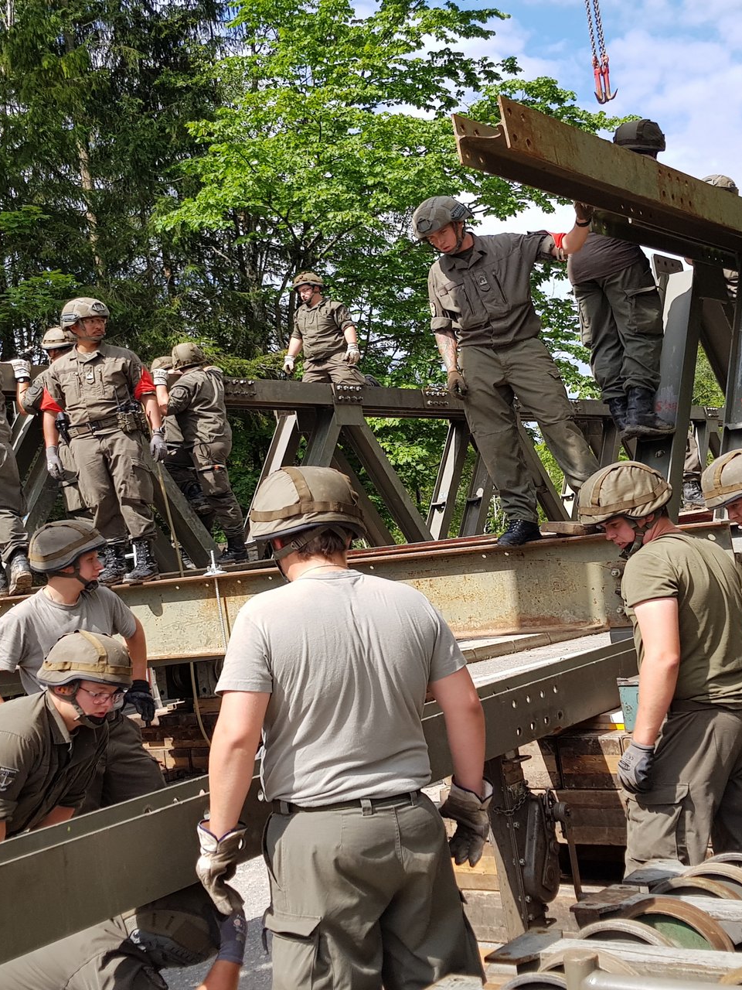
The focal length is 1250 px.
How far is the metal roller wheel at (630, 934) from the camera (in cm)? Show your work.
Endpoints: (577, 933), (672, 942)
Real size ≈ 22.9 cm
Size in pixels = √((672 - 577)² + (942 - 933)²) = 95 px
Distance from the camera = focal length · real size / size in pixels = 1250 · 22.9 / 95 = 301.3 cm
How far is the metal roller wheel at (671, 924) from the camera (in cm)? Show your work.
Endpoints: (635, 900), (734, 949)
Real size ≈ 27.3 cm
Size in pixels = √((734 - 635)² + (949 - 900)²) = 110 px
Distance from the camera = focal length · real size / size in pixels = 1250 · 27.3 / 110 = 310.2 cm
